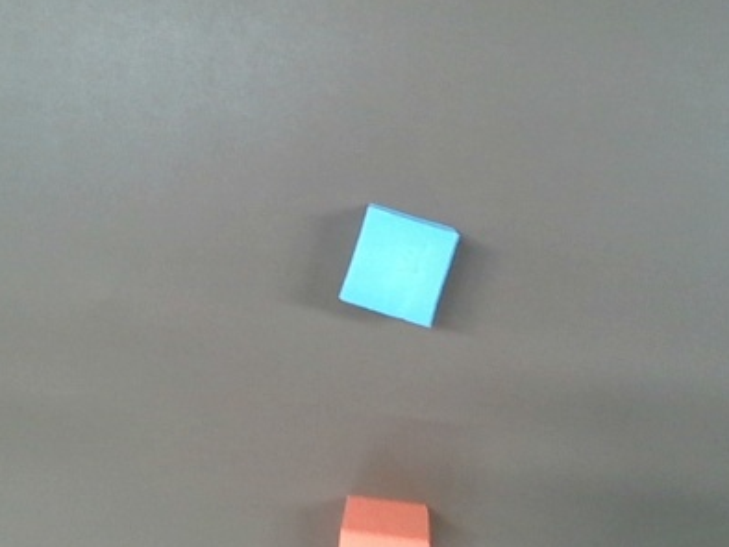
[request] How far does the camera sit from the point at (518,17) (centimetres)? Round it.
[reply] 49 cm.
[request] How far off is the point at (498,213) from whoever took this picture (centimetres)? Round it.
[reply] 50 cm.
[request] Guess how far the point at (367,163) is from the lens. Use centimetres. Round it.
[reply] 50 cm.
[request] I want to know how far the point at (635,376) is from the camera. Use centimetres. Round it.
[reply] 51 cm.
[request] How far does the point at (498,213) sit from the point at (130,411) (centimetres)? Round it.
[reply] 31 cm.
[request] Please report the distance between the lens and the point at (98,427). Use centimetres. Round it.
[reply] 54 cm.
